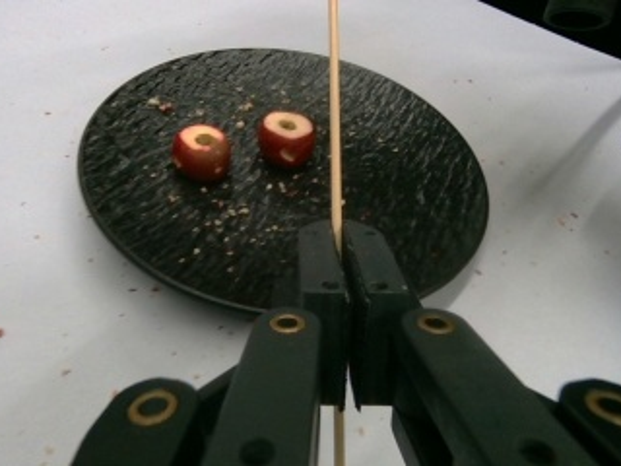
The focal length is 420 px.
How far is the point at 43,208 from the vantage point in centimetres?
19.6

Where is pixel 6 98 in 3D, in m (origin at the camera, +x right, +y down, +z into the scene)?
(-0.183, -0.081, 0.245)

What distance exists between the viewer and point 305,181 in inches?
8.90

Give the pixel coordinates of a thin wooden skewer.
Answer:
(334, 117)

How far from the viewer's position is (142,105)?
0.760 feet

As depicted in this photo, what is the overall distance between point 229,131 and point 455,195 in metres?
0.130

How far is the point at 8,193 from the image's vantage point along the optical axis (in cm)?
19.8

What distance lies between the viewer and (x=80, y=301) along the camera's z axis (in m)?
0.168

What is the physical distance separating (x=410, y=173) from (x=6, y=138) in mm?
224

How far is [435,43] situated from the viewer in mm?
396

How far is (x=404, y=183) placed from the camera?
0.234 m

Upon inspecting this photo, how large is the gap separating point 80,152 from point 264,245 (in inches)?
3.81

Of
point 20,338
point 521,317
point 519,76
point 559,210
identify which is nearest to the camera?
point 20,338

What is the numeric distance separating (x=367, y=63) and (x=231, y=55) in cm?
12.4

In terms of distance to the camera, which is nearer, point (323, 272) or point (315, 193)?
point (323, 272)

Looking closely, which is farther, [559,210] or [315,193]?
[559,210]

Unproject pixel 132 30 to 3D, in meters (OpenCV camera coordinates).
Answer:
(-0.139, -0.159, 0.322)

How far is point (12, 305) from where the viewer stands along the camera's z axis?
162mm
